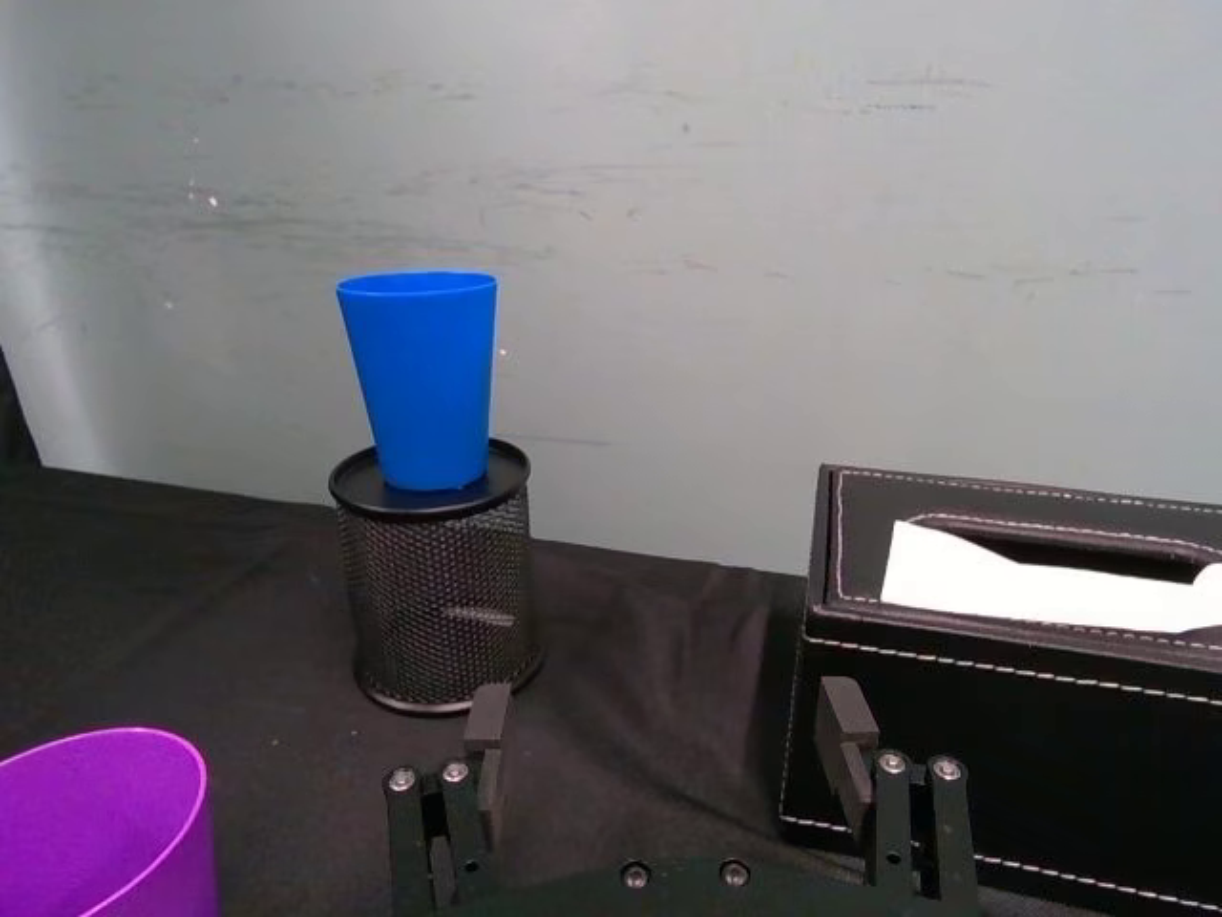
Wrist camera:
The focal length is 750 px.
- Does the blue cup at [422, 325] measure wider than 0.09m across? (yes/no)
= No.
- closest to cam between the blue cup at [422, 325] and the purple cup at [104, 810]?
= purple cup
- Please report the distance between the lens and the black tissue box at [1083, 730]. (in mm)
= 215
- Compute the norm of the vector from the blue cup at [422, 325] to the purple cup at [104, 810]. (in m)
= 0.173
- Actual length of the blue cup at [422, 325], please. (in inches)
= 3.7
